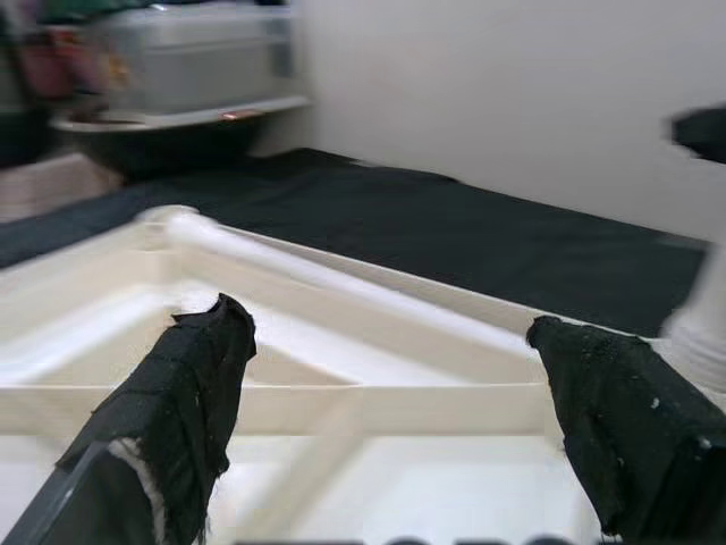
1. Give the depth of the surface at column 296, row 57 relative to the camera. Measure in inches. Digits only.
31.6
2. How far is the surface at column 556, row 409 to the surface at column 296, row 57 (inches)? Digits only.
32.9
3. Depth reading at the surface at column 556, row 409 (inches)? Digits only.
3.7
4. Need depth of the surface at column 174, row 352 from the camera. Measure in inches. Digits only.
2.9
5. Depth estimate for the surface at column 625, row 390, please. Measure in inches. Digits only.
2.9
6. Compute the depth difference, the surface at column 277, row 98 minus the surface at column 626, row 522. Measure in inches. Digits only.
28.9
